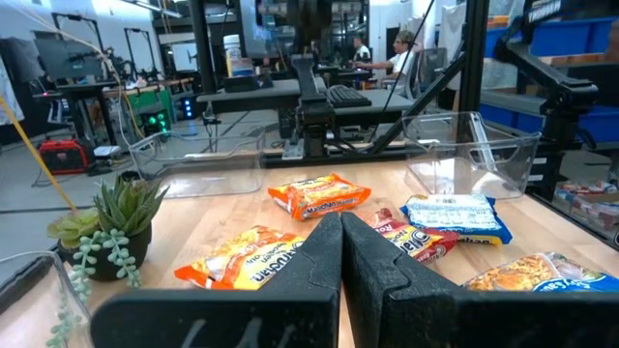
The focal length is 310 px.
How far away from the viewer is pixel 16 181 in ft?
11.331

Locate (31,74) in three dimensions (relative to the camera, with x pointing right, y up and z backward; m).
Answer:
(-3.931, 1.431, -4.347)

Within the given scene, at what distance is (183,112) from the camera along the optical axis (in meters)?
4.933

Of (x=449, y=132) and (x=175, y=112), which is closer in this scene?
(x=449, y=132)

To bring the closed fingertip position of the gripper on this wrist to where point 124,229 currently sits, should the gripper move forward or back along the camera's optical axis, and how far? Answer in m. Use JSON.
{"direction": "forward", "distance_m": 0.257}

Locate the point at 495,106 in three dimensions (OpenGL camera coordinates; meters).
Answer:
(1.392, 0.531, -2.355)

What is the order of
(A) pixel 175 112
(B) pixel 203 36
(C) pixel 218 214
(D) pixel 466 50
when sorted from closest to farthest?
1. (C) pixel 218 214
2. (D) pixel 466 50
3. (B) pixel 203 36
4. (A) pixel 175 112

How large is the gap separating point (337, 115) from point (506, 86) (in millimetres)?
2181

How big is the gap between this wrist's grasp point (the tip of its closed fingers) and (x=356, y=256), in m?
0.033

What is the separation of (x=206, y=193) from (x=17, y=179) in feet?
13.845

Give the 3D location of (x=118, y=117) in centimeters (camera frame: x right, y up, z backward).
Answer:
(-255.7, 78.7, -411.0)

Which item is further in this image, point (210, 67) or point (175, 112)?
point (175, 112)

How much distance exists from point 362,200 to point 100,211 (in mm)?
379

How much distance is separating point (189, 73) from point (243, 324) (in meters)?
5.501

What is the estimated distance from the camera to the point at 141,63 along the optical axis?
4.586 metres

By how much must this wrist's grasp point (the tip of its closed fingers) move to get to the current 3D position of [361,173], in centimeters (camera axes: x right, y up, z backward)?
(9.9, 2.7, -58.5)

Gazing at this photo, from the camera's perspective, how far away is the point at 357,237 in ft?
0.274

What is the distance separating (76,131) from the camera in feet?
11.745

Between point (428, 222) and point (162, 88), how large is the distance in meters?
5.104

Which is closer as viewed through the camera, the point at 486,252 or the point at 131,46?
the point at 486,252

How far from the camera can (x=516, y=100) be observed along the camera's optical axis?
2.096 m

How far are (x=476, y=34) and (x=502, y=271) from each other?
21.47 inches

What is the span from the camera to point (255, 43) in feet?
3.441

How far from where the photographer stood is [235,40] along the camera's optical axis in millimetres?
1125

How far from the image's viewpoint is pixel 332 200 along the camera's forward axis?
51.7 cm

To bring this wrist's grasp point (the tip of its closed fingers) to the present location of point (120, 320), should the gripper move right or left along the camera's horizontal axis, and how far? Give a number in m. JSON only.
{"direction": "left", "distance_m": 0.031}

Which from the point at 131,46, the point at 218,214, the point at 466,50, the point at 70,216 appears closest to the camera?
the point at 70,216
